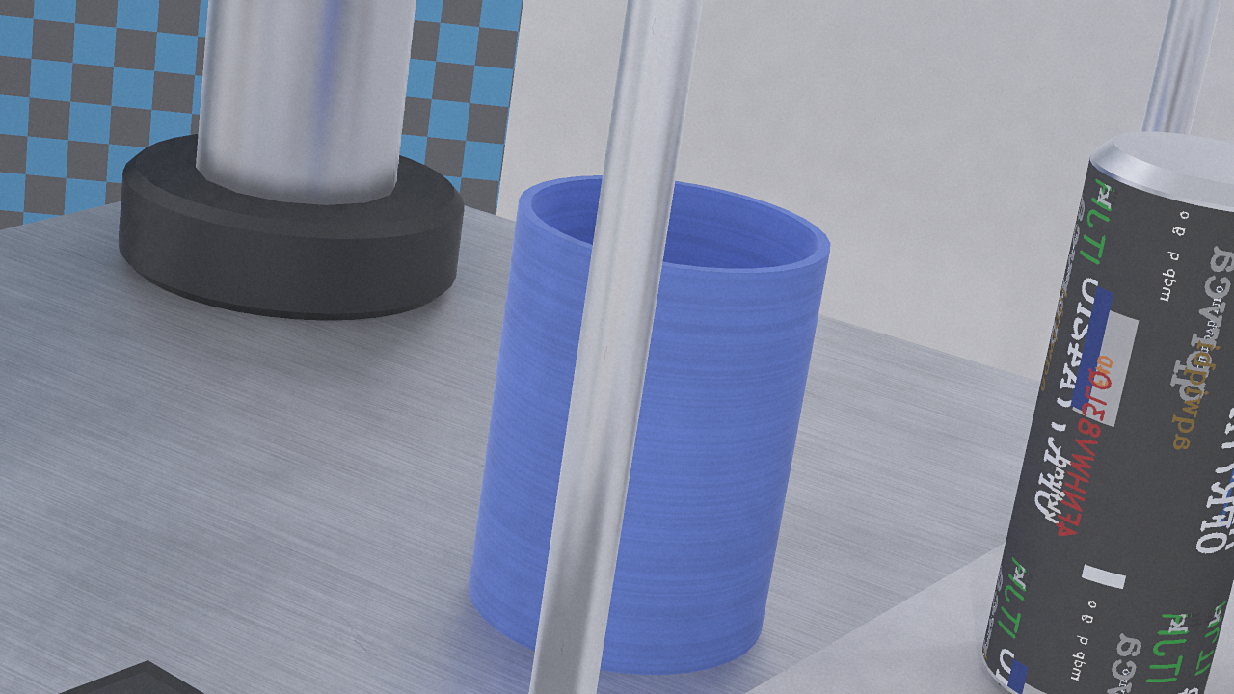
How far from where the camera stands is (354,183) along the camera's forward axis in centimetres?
75.5

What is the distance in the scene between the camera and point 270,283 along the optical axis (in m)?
0.730

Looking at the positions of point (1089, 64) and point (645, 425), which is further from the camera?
point (1089, 64)

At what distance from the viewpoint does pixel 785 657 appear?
21.74 inches

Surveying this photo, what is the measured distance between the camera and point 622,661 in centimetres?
53.1

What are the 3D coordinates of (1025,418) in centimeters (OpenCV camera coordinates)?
(14.2, 2.5, 74.9)

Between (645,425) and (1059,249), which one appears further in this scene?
(1059,249)

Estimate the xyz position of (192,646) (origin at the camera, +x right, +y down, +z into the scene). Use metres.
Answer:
(-0.101, 0.072, 0.515)

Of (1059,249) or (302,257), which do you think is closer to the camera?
(302,257)

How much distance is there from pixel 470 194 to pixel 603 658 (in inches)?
88.29

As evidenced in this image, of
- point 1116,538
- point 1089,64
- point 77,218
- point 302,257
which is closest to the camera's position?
point 1116,538

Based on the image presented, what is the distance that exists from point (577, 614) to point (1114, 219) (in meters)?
0.150

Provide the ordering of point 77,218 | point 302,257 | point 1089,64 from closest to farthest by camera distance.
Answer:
point 302,257 → point 77,218 → point 1089,64

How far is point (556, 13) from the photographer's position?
1.071 meters

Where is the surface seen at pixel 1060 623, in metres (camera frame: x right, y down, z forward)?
(0.102, 0.063, 0.494)

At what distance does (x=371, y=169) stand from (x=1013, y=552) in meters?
0.328

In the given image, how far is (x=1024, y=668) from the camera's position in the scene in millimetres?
503

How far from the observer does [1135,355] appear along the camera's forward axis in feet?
1.544

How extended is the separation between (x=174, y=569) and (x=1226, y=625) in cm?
27.6

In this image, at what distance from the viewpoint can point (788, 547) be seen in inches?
24.30

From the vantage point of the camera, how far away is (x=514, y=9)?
2.674m

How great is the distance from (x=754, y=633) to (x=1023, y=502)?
0.087 m

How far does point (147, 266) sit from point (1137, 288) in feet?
1.290
